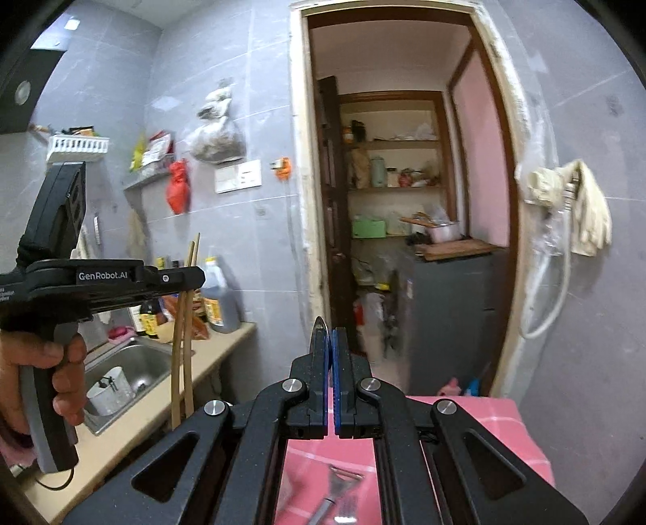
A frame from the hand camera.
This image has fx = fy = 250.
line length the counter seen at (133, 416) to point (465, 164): 2.09 meters.
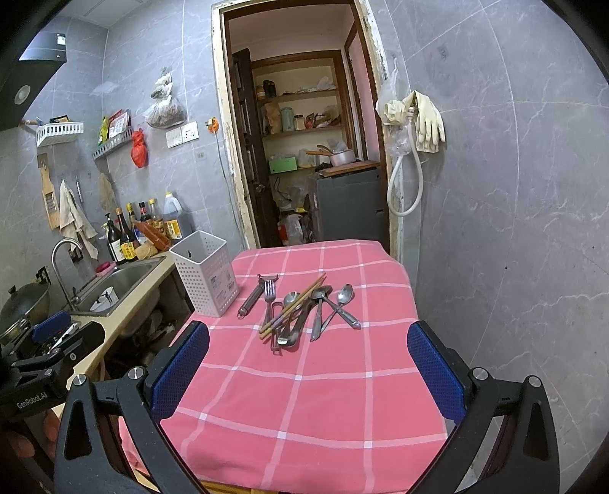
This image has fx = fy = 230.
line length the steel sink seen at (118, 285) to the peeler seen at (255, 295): 0.83 meters.
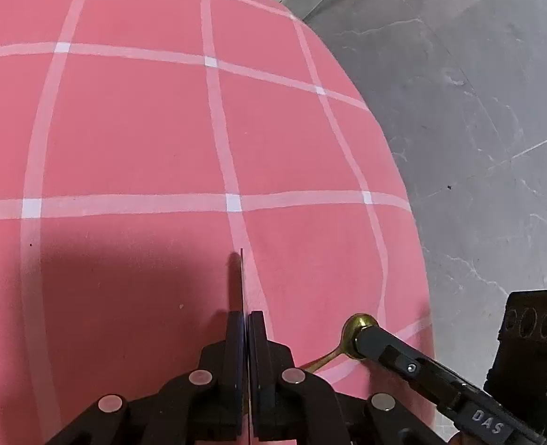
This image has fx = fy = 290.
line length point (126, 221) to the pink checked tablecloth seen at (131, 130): 0.05 meters.
